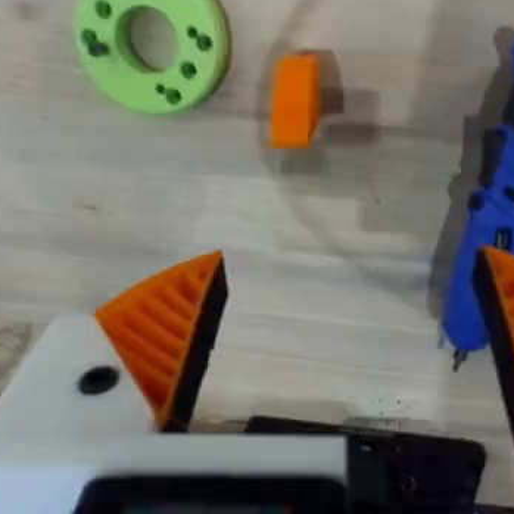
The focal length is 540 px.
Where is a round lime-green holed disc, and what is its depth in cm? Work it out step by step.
Location: (152, 92)
Edges: (80, 48), (229, 48)
Apparent size = 229 - 80 = 149 px
Actual size: about 8.8 cm
Depth = focal length * actual size / apparent size = 540 * 8.8 / 149 = 31.9 cm
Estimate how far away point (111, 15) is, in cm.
31.5
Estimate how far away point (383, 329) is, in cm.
41.1
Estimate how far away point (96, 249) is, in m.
0.397
